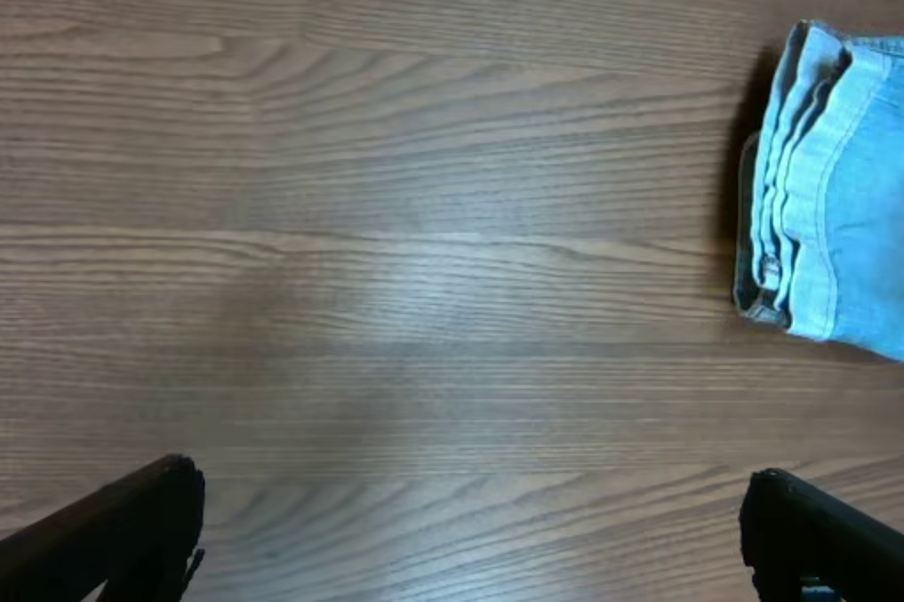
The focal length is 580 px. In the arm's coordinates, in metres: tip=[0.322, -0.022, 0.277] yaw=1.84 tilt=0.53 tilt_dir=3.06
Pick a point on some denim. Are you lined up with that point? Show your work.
Denim: at (888, 239)
Going straight down, the gripper lands at: (389, 352)
Gap right in the picture ~ 0.354 m
Gap up in the picture ~ 0.084 m
Picture right, in the arm's axes = (cos(yaw), sin(yaw)) = (cos(1.84), sin(1.84)) = (-0.266, 0.964)
Picture up, in the arm's axes = (-sin(yaw), cos(yaw)) = (-0.964, -0.266)
Move = gap right * picture right + gap up * picture up = 0.354 * (-0.266, 0.964) + 0.084 * (-0.964, -0.266) = (-0.175, 0.319) m
New position = tip + move = (0.322, -0.022) + (-0.175, 0.319) = (0.147, 0.297) m
Distance to move = sqrt((-0.175)**2 + 0.319**2) = 0.364 m
Lined up (within 0.02 m)? 0.364 >= 0.02, so no
